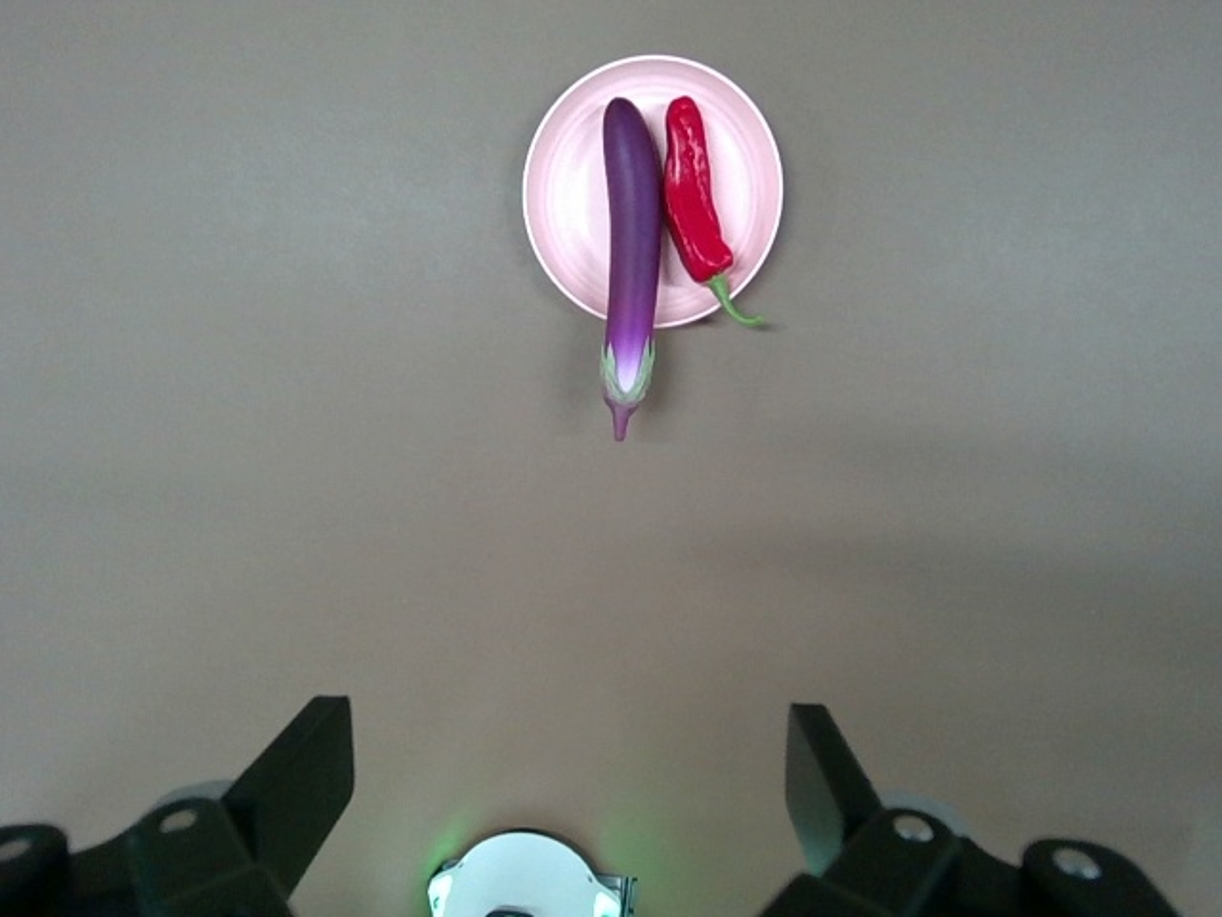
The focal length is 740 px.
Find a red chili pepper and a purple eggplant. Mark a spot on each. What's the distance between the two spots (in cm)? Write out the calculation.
Red chili pepper: pixel (707, 256), depth: about 55.6 cm
Purple eggplant: pixel (631, 153), depth: about 53.6 cm
Gap in the image plane: about 9.0 cm
Depth gap = 55.6 - 53.6 = 2.0 cm
Straight-line distance = sqrt(gap in the image plane^2 + depth gap^2) = sqrt(9.0^2 + 2.0^2) = 9.2 cm
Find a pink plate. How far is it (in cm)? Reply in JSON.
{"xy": [562, 182], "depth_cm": 58.0}
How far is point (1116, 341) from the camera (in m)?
0.594
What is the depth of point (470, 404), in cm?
63.0
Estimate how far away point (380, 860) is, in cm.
72.9
